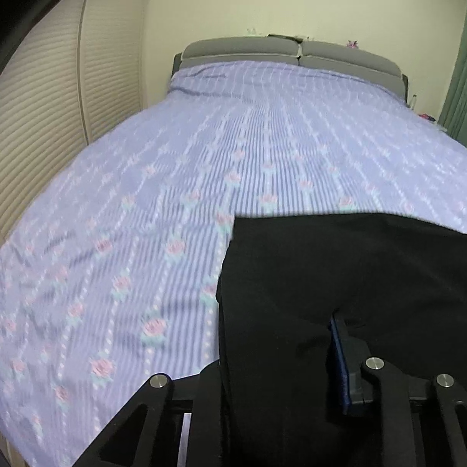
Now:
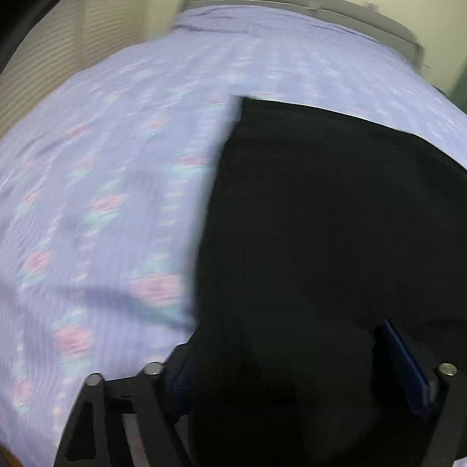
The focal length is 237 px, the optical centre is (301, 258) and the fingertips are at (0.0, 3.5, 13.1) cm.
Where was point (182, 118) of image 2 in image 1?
[197, 242]
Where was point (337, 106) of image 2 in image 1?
[328, 198]
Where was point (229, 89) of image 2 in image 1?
[231, 198]
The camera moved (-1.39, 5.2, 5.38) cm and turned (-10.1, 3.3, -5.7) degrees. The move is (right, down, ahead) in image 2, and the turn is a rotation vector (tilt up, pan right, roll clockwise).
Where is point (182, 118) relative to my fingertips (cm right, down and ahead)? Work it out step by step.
In image 1: (197, 242)
Lens distortion: too large to triangulate
Depth by eye ≈ 15.6 cm
Right of the camera ≈ -10.1 cm
Down from the camera ≈ -11.9 cm
From the fingertips = (right, down, depth) - fingertips = (-10.1, -11.9, 15.6) - (0.0, 3.5, 13.1) = (-10.1, -15.4, 2.5) cm
Between the fingers? no
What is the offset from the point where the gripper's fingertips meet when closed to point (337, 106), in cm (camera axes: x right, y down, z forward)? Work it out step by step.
In image 1: (328, 198)
Lens distortion: too large to triangulate
Depth by eye ≈ 23.2 cm
Right of the camera ≈ 4.2 cm
Down from the camera ≈ -17.8 cm
From the fingertips = (right, down, depth) - fingertips = (4.2, -17.8, 23.2) - (0.0, 3.5, 13.1) = (4.2, -21.3, 10.1) cm
Between the fingers? no
